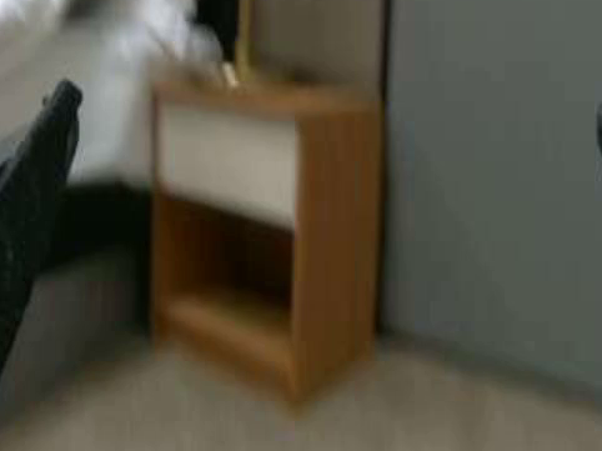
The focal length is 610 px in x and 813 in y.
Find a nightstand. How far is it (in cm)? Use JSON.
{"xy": [267, 173], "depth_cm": 112.0}
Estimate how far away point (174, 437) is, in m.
1.013
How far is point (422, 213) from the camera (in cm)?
134.5
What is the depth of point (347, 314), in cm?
126.3
